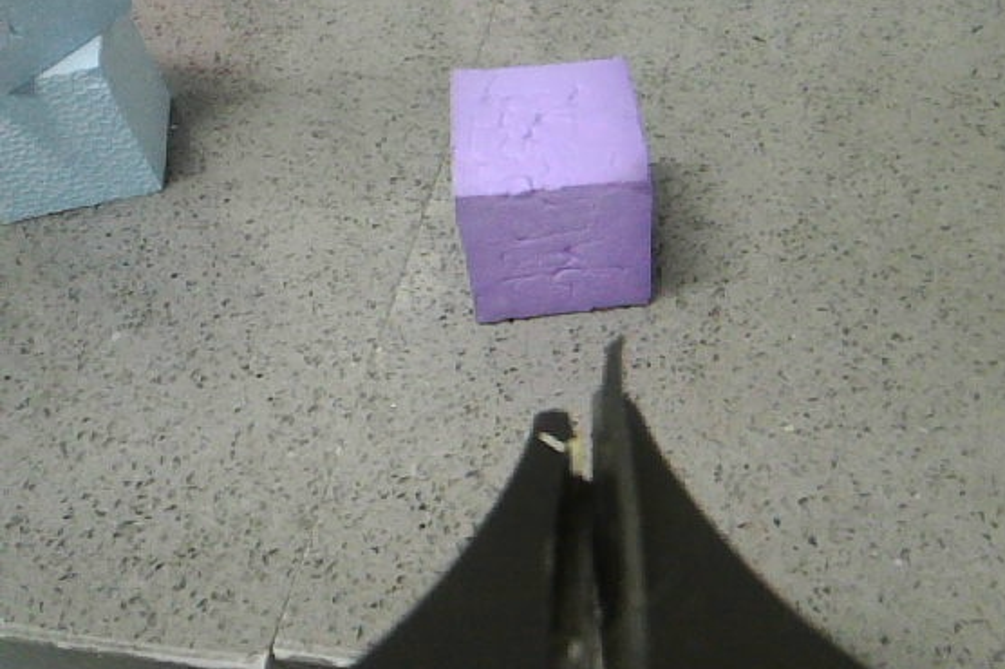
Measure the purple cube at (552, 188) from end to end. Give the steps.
True size ≈ 8.0 cm
Edge pixels: (543, 67), (562, 311)
Size in pixels = √((562 − 543)² + (311 − 67)²) = 245 px
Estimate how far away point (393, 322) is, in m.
0.30
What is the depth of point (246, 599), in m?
0.24
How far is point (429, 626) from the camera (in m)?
0.07
